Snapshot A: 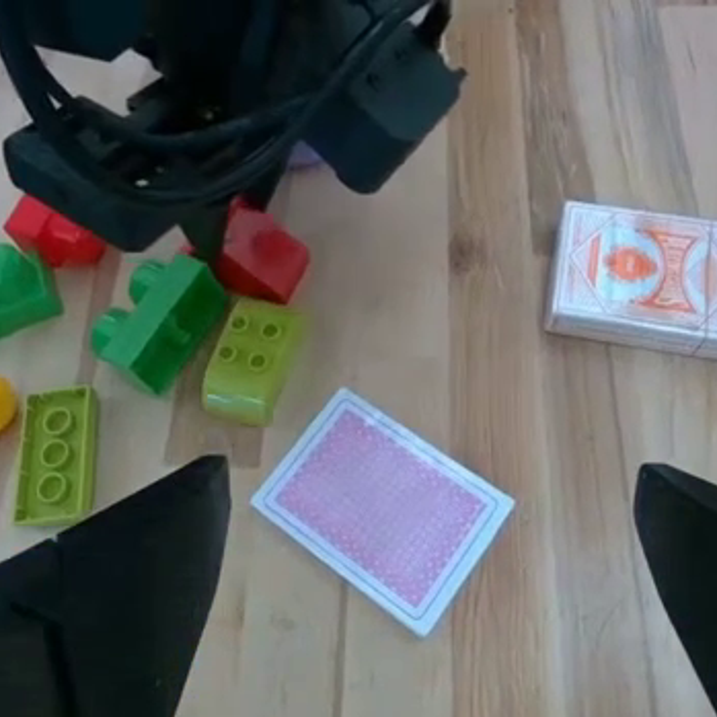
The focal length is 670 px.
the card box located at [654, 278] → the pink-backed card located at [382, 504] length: 166 mm.
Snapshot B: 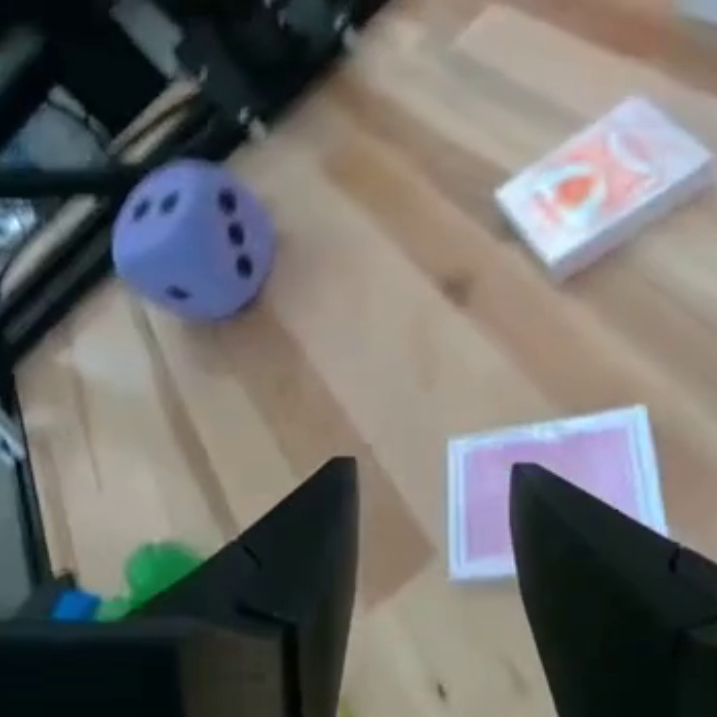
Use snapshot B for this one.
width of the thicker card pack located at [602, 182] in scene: 94 mm.
